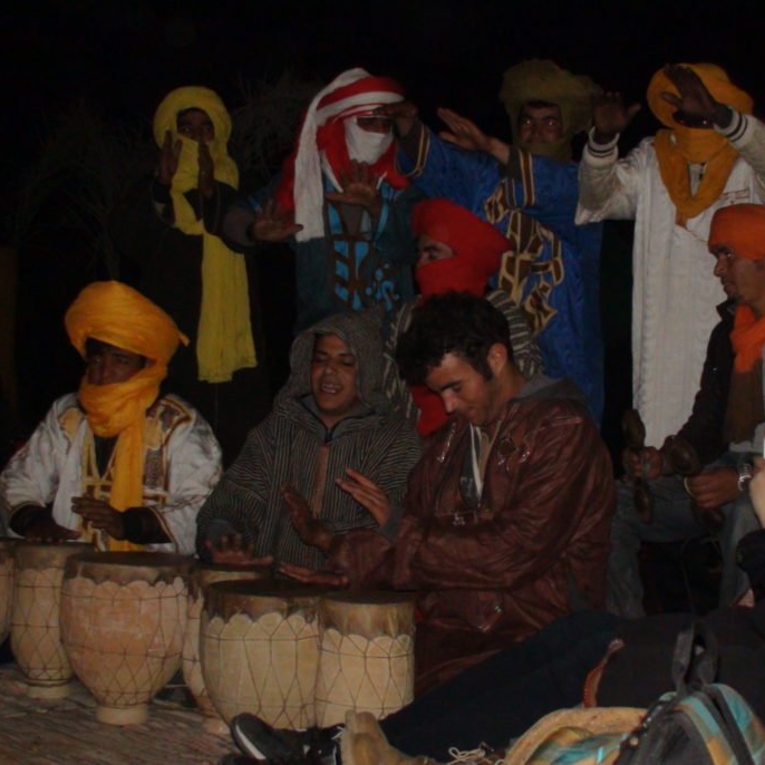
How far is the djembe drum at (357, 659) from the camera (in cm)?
351.2
